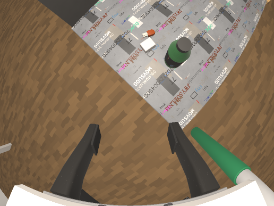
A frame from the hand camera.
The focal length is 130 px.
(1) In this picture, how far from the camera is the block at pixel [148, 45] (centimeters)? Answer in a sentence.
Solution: Seen from the camera, the block at pixel [148, 45] lies at a depth of 34.1 cm.
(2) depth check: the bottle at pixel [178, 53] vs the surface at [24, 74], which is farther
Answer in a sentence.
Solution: Checking the bottle at pixel [178, 53] against the surface at [24, 74], the farther from the camera turns out to be the surface at [24, 74].
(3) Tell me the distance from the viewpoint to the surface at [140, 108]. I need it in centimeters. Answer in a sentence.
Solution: From the look of it, the surface at [140, 108] is 102.2 cm from the camera.
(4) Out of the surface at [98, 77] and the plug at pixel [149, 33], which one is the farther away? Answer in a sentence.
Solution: Seen from the camera, of the surface at [98, 77] and the plug at pixel [149, 33] the further one is the surface at [98, 77].
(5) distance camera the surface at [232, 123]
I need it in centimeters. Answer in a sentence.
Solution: The estimated depth of the surface at [232, 123] from the camera is 96.1 cm.
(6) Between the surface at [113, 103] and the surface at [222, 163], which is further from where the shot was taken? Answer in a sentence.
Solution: When the surface at [222, 163] and the surface at [113, 103] are compared by camera distance, the farther is the surface at [113, 103].
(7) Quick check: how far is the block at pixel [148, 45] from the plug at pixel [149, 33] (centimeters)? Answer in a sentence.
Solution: The block at pixel [148, 45] and the plug at pixel [149, 33] are 4.4 cm apart.
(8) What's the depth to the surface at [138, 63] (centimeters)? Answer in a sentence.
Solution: The surface at [138, 63] lies at roughly 37.2 cm from the camera.
